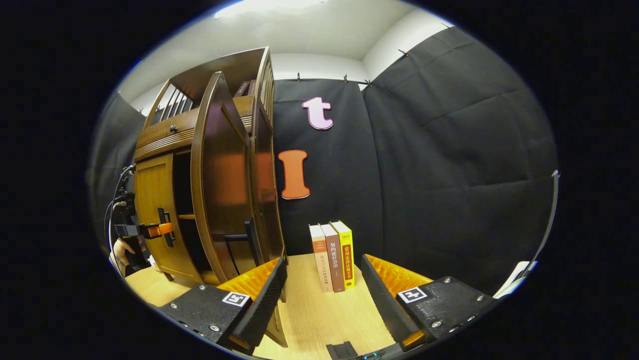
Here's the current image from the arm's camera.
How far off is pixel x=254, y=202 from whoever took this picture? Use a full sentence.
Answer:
Pixel x=254, y=202 is at a depth of 40.4 cm.
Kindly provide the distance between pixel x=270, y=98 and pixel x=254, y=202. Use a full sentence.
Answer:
A straight line from pixel x=270, y=98 to pixel x=254, y=202 would be 73.3 cm long.
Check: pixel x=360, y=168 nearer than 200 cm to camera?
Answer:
Yes
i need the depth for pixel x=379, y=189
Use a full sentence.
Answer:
The depth at pixel x=379, y=189 is 105.5 cm.
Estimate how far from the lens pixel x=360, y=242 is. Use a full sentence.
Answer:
The camera sees pixel x=360, y=242 at a depth of 101.9 cm.
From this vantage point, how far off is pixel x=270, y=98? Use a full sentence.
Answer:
As far as I can tell, pixel x=270, y=98 is 77.9 cm from the camera.
